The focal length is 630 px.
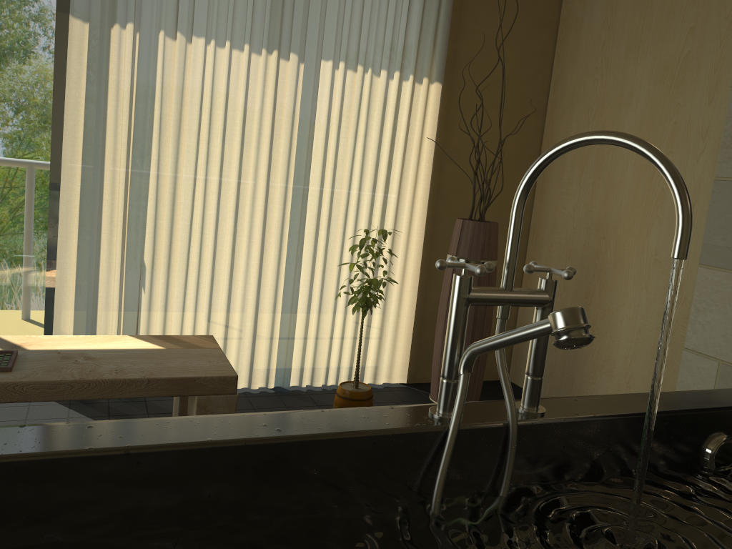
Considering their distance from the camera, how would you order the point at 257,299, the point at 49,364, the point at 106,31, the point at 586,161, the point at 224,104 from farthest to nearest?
the point at 586,161
the point at 257,299
the point at 224,104
the point at 106,31
the point at 49,364

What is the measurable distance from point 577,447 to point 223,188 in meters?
2.20

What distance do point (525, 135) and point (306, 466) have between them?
9.91 feet

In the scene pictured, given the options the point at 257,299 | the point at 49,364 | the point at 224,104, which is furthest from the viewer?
the point at 257,299

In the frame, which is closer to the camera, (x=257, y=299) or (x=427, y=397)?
(x=257, y=299)

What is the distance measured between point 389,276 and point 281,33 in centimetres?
130

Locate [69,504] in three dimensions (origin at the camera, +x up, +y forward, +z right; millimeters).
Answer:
(-286, 758, -354)

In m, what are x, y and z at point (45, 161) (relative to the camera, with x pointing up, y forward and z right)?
(0.46, 2.80, -1.42)

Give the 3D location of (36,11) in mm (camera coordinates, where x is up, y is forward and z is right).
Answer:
(1078, 2692, -1401)

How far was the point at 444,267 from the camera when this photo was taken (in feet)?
3.11

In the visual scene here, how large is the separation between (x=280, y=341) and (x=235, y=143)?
0.99m

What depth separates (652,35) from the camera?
9.55ft

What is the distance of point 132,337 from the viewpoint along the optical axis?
2457 mm

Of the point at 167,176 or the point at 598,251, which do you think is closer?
the point at 167,176

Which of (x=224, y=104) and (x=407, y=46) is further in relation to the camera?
(x=407, y=46)

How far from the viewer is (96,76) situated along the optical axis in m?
2.64

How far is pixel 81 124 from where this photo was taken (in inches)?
104

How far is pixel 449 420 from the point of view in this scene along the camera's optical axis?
0.98m

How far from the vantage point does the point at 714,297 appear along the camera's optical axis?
221 centimetres

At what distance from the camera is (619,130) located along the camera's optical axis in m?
3.07

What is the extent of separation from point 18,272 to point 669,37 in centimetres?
309

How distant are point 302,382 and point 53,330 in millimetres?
1177

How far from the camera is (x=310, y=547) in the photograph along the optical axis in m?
0.81
